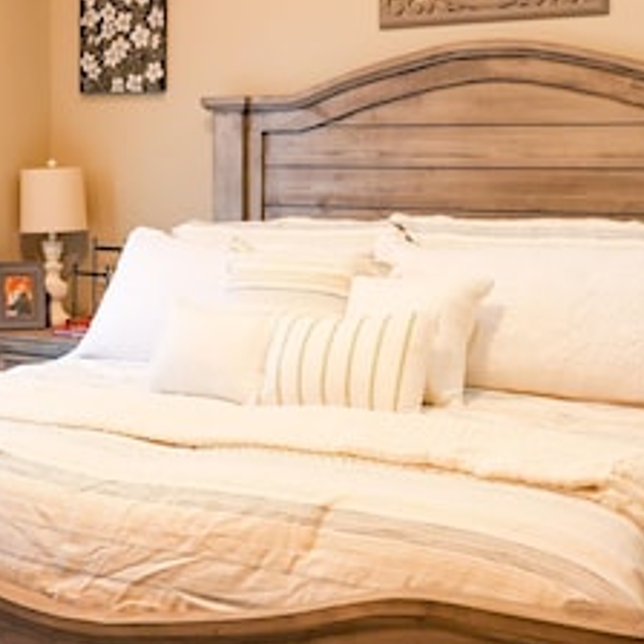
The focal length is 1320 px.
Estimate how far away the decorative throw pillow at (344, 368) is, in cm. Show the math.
Edges: (265, 355), (427, 365)
Actual size ≈ 35.2 cm
Size in the image = √((427 − 265)² + (365 − 355)²) = 162 px
Depth = focal length × actual size ÷ size in the image = 1320 × 35.2 ÷ 162 = 286.8 cm
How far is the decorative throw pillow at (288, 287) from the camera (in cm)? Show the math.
Edges: (227, 265), (368, 273)
Actual size ≈ 35.2 cm
Size in the image = √((368 − 227)² + (273 − 265)²) = 141 px
Depth = focal length × actual size ÷ size in the image = 1320 × 35.2 ÷ 141 = 329.5 cm
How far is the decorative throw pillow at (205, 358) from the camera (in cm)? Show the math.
Edges: (157, 345), (265, 368)
Actual size ≈ 25.1 cm
Size in the image = √((265 − 157)² + (368 − 345)²) = 110 px
Depth = focal length × actual size ÷ size in the image = 1320 × 25.1 ÷ 110 = 301.2 cm
